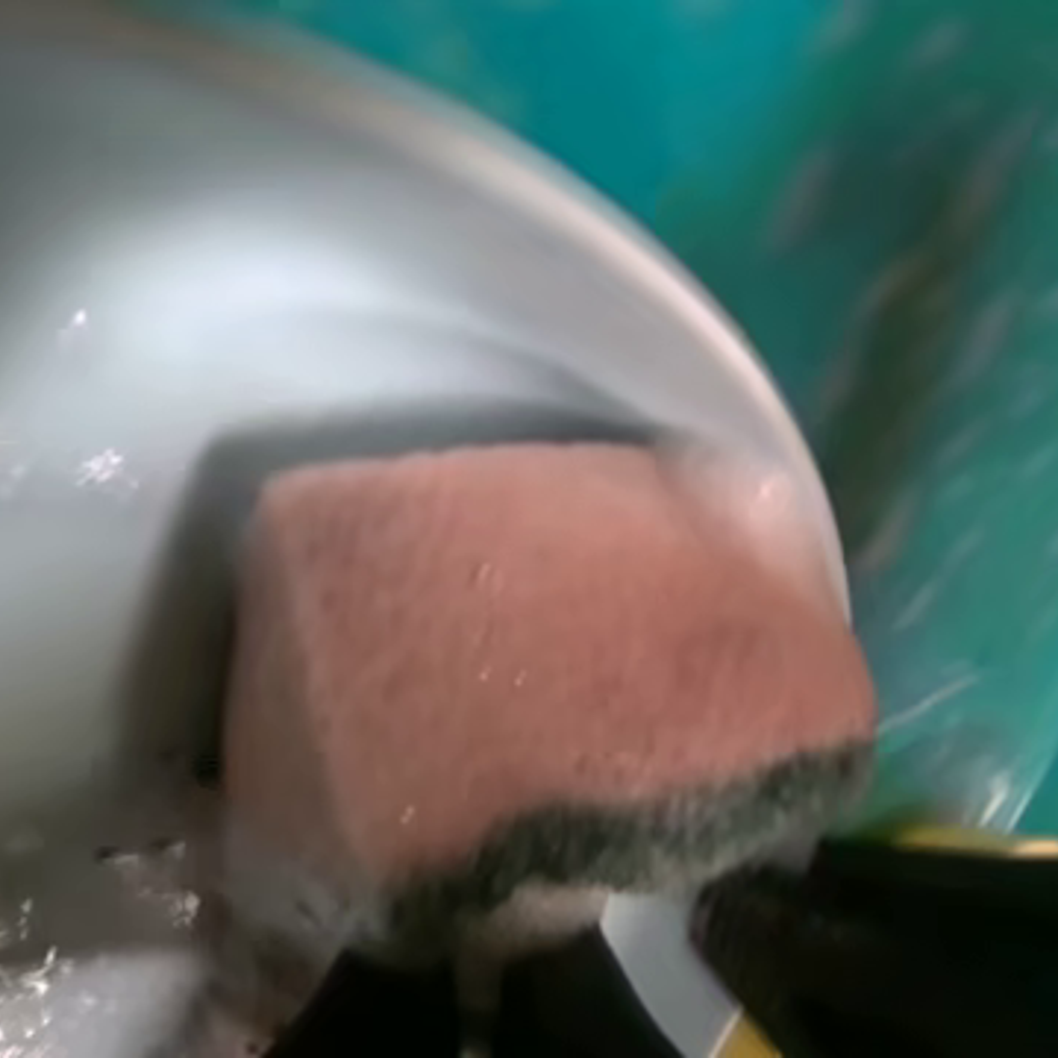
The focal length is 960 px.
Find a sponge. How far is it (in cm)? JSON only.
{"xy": [548, 703], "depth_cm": 7.4}
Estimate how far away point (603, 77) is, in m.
0.073
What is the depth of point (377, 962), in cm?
6.6
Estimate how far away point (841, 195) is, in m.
0.095
